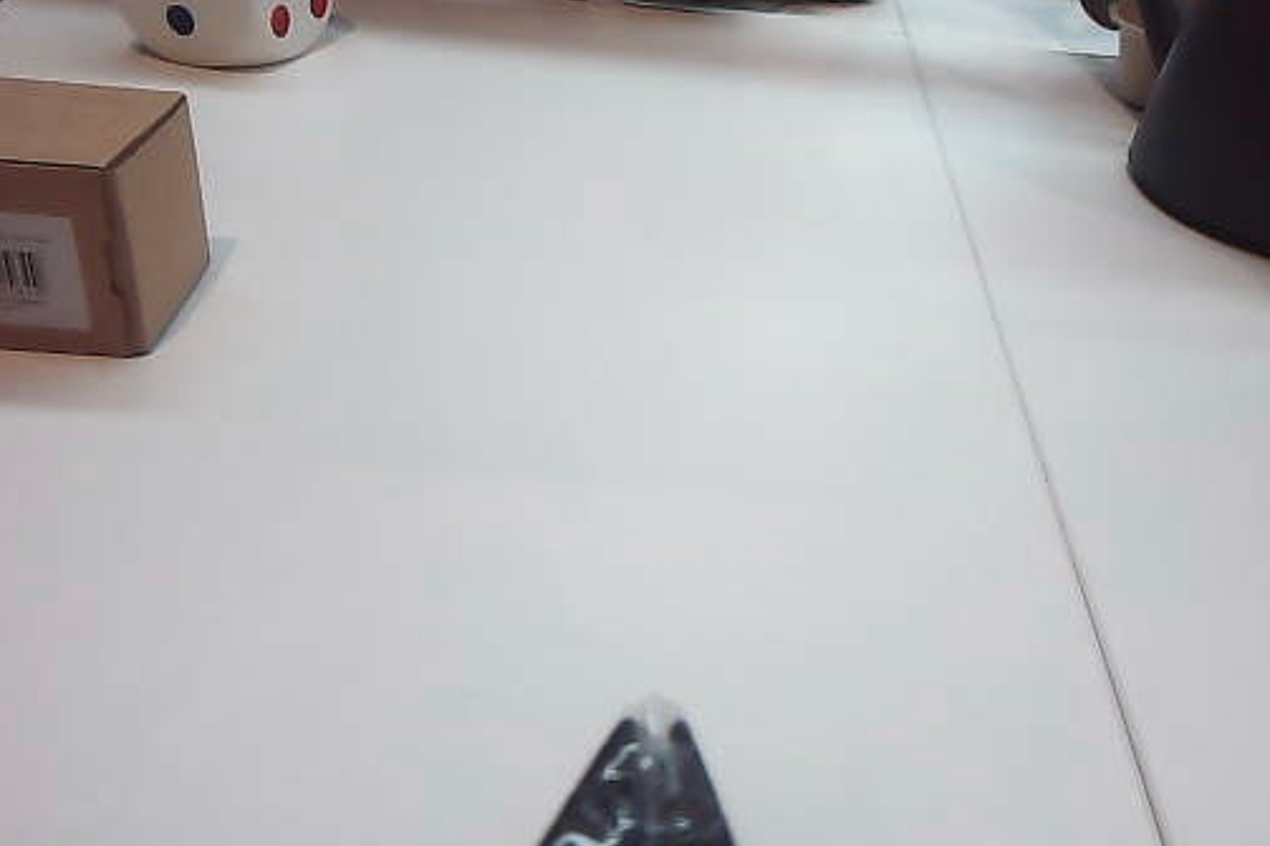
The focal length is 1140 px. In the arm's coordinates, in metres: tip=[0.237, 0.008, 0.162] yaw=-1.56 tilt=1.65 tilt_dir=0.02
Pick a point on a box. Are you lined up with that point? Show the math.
Box: at (64, 218)
Where the gripper would land if lowered straight down: below the picture
Error right in the picture ≈ -0.199 m
Error up in the picture ≈ 0.249 m
Picture right, in the arm's axes = (cos(yaw), sin(yaw)) = (cos(-1.56), sin(-1.56)) = (0.011, -1.000)
Picture up, in the arm's axes = (-sin(yaw), cos(yaw)) = (1.000, 0.011)
Move = error right × picture right + error up × picture up = -0.199 × (0.011, -1.000) + 0.249 × (1.000, 0.011) = (0.247, 0.202) m
Goal = tip + move = (0.237, 0.008) + (0.247, 0.202) = (0.484, 0.210) m
Length of the move = √(0.247² + 0.202²) = 0.319 m
Lined up (within 0.02 m)? 0.319 ≥ 0.02, so no
